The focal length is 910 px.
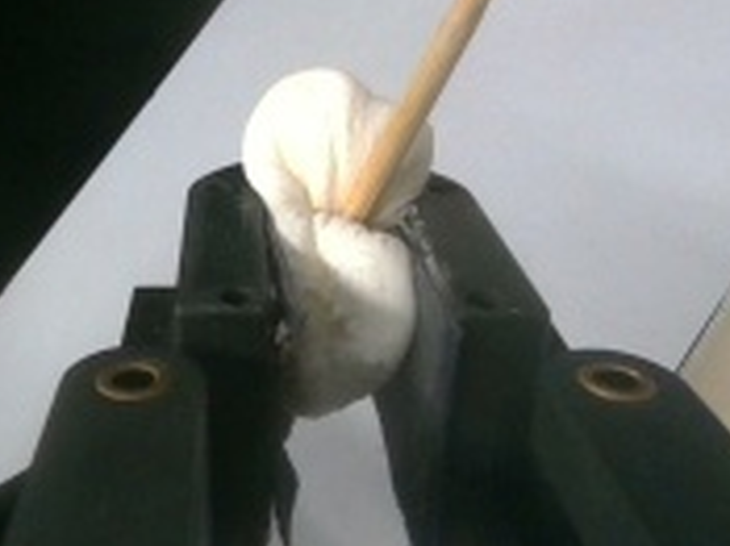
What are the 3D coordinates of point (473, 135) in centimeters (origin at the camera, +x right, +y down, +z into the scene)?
(3.4, -4.4, 29.4)

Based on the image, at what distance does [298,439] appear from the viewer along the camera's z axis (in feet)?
0.905

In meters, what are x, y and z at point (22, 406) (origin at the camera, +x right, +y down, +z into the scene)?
(-0.148, 0.058, 0.381)

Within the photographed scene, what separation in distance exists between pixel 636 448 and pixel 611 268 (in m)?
0.178

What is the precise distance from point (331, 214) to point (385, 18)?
0.906 feet

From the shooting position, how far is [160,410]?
0.066 metres

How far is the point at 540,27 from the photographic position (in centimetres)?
29.9

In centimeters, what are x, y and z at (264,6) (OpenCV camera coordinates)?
(-4.8, -12.9, 42.6)

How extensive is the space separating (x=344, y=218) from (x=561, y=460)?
0.119 ft

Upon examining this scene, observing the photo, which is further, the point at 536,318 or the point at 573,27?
the point at 573,27

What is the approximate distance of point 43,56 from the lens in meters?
0.874

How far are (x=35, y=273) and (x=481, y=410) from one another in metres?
0.396

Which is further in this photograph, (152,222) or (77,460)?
(152,222)

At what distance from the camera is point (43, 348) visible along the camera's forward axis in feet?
1.301

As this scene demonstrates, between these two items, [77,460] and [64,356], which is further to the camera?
[64,356]

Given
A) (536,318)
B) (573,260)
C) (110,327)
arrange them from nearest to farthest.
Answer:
(536,318), (573,260), (110,327)

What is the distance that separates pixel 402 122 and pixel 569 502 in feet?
0.146

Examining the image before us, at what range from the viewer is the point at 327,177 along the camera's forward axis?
0.325 feet

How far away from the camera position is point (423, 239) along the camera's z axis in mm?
93

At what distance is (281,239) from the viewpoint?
9.5cm

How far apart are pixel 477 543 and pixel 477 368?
0.73 inches

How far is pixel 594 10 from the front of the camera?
28.8 cm

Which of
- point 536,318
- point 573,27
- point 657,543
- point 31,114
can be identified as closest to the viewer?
point 657,543
